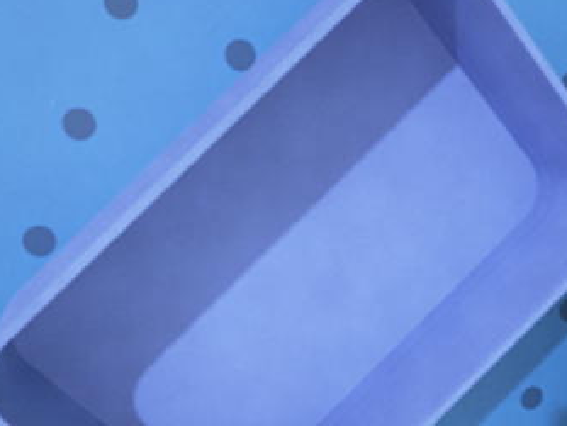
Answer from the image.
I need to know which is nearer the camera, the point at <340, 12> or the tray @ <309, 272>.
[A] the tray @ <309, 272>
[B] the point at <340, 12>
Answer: B
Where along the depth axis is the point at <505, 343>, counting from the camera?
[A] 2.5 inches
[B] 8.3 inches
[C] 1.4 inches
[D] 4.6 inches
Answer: B
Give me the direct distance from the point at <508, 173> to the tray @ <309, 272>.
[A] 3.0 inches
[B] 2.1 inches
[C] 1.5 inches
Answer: A
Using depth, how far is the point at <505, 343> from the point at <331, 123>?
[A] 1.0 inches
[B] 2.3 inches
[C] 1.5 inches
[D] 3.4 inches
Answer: D
